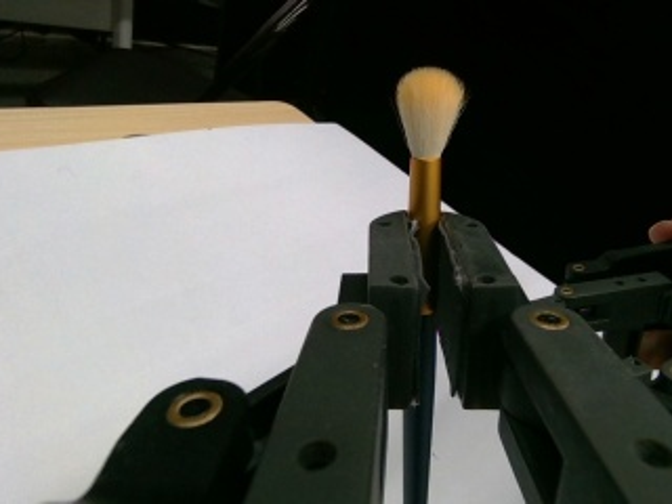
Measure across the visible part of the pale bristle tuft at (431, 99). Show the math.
Physical size ≈ 1.6 cm
Opposite edges: (431, 68), (431, 158)
Size in the image = 158 - 68 = 90 px
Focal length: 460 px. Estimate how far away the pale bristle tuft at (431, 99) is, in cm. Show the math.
Depth = focal length × physical size / size in the image = 460 × 1.6 / 90 = 8.2 cm
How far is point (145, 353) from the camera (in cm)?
26.3
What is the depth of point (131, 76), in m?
0.95
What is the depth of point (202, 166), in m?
0.42
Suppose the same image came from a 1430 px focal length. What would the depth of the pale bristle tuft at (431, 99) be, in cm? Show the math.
Depth = focal length × physical size / size in the image = 1430 × 1.6 / 90 = 25.4 cm
